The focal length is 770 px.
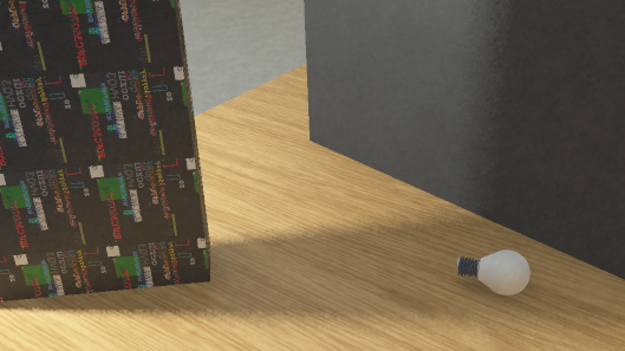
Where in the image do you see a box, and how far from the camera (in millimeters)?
(30,98), 541 millimeters

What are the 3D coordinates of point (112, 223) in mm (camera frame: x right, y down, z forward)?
(-156, 38, 595)

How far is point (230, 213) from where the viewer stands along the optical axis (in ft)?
2.389

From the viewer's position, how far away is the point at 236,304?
1.982 ft

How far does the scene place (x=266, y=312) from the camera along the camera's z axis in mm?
593

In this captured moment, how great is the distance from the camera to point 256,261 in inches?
25.80

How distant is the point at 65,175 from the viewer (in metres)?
0.572

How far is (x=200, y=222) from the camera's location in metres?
0.604

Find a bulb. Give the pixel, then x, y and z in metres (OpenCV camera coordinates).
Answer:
[497, 271], at (0.142, 0.074, 0.584)

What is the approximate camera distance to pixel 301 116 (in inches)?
36.26

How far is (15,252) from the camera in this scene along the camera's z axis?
597 mm

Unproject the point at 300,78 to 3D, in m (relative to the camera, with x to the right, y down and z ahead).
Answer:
(-0.016, -0.128, 1.030)
